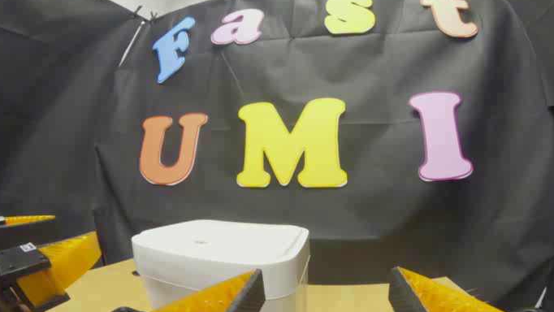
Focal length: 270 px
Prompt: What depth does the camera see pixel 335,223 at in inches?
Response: 27.6 inches.

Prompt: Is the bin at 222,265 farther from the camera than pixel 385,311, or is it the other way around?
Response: Pixel 385,311.

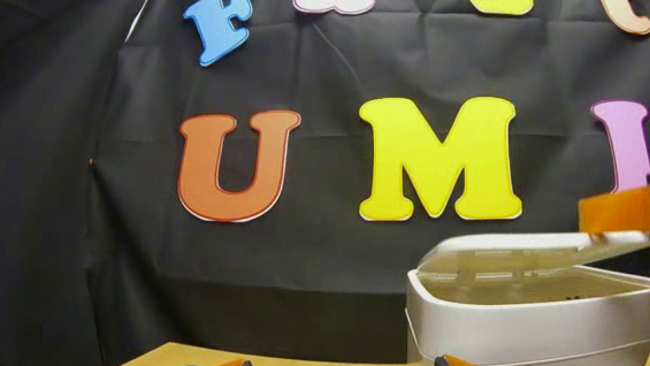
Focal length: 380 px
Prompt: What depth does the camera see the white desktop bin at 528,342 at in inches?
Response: 6.7 inches.

